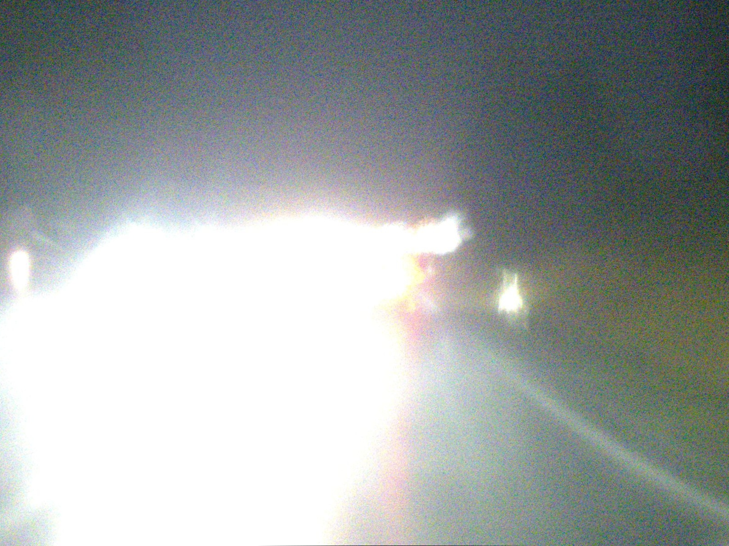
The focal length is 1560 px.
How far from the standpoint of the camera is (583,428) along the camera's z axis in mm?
13867

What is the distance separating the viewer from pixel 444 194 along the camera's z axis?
7708cm

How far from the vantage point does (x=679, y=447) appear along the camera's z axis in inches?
506

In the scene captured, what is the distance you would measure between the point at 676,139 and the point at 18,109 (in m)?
24.8

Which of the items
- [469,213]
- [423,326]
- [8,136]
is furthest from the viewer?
[469,213]

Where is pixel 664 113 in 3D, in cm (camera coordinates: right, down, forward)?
(264, -140, 1371)

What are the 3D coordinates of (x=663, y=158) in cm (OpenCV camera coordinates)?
(266, -102, 1384)

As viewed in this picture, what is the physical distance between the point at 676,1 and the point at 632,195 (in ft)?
5.70

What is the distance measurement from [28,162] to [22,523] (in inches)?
1103

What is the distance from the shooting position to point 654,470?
11237 millimetres

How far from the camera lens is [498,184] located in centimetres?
7692

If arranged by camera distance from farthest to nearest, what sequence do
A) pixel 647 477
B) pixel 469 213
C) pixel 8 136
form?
1. pixel 469 213
2. pixel 8 136
3. pixel 647 477

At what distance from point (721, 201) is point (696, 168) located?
0.37 m

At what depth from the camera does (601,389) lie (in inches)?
701

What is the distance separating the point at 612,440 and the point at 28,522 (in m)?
5.55

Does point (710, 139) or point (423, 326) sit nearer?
point (710, 139)

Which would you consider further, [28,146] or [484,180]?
[484,180]

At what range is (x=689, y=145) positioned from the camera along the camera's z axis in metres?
13.7

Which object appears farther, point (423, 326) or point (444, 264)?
point (444, 264)

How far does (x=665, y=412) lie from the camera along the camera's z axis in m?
15.1

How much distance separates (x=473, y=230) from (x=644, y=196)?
207 feet

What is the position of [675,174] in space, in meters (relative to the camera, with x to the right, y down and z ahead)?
(2.75, -0.87, 13.79)

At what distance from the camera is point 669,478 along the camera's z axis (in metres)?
10.7
